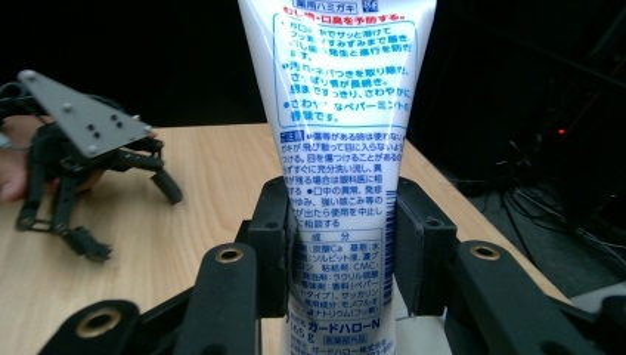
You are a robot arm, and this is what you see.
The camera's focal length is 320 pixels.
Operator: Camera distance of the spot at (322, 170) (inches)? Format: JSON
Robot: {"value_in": 3.3}
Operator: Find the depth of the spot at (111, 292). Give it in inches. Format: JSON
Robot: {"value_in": 11.1}
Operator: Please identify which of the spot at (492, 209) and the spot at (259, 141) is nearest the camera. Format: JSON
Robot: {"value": "spot at (259, 141)"}
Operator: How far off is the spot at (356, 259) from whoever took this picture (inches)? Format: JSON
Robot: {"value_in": 3.4}
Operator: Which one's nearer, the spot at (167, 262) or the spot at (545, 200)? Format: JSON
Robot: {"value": "spot at (167, 262)"}
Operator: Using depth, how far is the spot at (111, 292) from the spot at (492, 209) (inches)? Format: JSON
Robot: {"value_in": 66.1}
